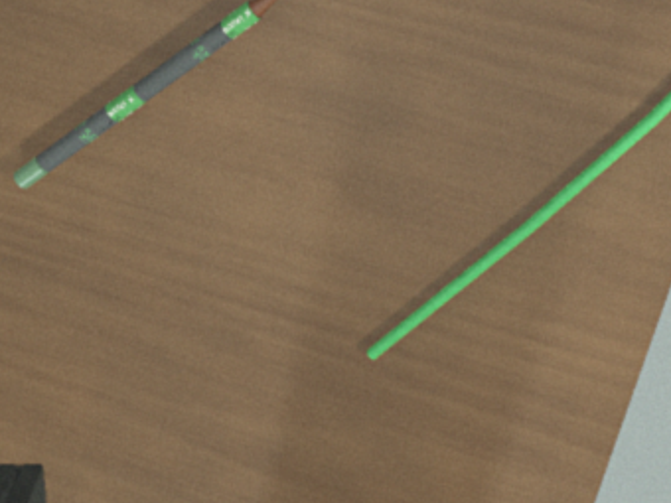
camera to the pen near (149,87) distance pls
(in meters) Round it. Approximately 0.44 m.
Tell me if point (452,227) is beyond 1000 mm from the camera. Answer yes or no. No.
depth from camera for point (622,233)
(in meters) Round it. 0.42 m or so.
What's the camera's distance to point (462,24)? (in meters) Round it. Looks like 0.41 m.
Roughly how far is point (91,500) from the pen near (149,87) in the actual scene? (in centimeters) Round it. 19 cm
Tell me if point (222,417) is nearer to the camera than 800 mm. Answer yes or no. Yes.
